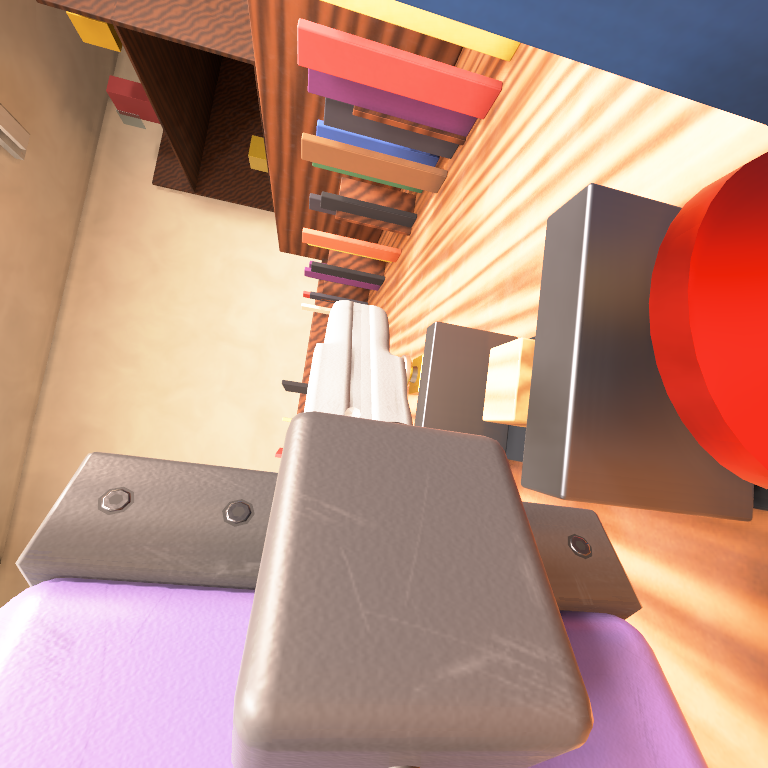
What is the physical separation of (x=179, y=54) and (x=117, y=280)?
1.72 metres

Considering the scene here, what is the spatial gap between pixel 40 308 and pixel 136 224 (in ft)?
3.28

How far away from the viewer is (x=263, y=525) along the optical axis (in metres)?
0.07

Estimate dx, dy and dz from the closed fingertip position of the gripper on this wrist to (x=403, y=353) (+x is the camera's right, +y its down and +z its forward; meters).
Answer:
(0.061, -0.058, 0.888)

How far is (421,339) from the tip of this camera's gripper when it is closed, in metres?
0.74

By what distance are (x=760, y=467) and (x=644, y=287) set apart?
0.294 feet

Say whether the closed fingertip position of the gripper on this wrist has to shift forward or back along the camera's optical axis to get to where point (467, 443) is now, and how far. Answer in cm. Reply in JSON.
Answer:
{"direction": "back", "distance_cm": 9.9}

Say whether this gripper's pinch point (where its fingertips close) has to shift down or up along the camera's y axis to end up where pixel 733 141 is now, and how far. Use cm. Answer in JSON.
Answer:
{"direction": "up", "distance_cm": 12.7}

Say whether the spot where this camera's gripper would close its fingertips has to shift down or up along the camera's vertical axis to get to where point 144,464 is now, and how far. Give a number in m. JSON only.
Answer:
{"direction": "down", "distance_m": 0.032}

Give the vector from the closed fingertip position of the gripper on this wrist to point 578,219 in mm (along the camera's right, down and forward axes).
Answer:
(93, -51, 18)

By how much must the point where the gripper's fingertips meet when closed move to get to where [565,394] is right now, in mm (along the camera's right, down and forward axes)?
(83, 23, 8)

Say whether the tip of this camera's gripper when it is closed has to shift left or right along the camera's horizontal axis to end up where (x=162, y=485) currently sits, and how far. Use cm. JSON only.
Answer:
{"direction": "left", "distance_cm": 2.4}

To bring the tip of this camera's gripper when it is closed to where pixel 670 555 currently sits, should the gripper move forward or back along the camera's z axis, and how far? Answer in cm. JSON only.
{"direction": "forward", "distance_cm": 8.9}

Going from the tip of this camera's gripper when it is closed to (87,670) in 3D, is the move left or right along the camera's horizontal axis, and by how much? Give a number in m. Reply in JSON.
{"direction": "left", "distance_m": 0.022}

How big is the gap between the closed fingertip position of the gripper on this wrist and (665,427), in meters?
0.13

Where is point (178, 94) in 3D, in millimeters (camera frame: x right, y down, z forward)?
(-1430, -2015, 2881)

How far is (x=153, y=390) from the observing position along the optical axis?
11.216 feet

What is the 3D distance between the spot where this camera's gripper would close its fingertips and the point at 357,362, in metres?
0.04

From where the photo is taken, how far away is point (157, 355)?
11.307ft

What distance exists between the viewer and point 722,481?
0.561 feet
